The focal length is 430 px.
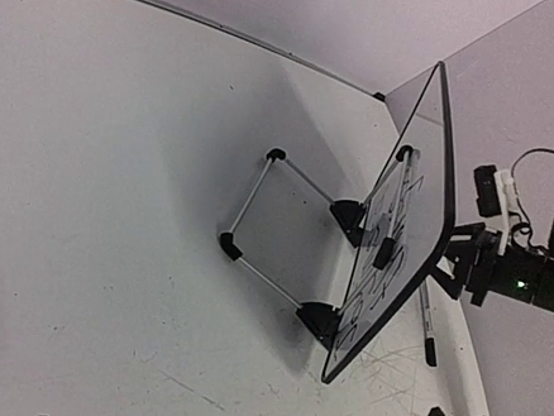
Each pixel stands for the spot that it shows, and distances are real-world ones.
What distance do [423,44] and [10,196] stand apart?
0.739 m

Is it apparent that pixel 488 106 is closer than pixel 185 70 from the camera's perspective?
No

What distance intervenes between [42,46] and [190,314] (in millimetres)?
261

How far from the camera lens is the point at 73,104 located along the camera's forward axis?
319 mm

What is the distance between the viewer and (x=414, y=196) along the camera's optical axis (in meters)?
0.351

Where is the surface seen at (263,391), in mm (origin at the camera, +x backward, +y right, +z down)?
(-340, -9, 154)

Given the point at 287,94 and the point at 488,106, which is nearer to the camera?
the point at 287,94

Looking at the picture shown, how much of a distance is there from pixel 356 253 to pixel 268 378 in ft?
0.705

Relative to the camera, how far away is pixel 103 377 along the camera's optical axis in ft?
0.814

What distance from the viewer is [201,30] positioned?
49.4cm

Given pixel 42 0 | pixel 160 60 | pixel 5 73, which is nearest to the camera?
pixel 5 73

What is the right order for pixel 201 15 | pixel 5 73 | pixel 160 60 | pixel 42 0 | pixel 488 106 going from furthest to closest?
pixel 488 106 > pixel 201 15 > pixel 160 60 > pixel 42 0 > pixel 5 73

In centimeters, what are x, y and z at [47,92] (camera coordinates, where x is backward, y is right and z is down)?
(-30.4, -18.2, -9.5)

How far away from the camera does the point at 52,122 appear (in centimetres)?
29.8

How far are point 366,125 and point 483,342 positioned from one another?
0.463 m

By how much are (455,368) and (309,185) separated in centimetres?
40.3

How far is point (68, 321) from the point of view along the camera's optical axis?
0.813ft

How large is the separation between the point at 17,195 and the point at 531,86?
83.1 cm

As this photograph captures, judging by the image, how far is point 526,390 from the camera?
67.2cm

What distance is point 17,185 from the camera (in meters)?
0.258

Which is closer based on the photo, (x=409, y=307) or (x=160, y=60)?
(x=160, y=60)

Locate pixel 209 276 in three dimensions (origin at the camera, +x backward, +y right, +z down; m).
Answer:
(-0.351, -0.056, 0.057)

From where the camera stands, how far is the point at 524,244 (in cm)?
42.5
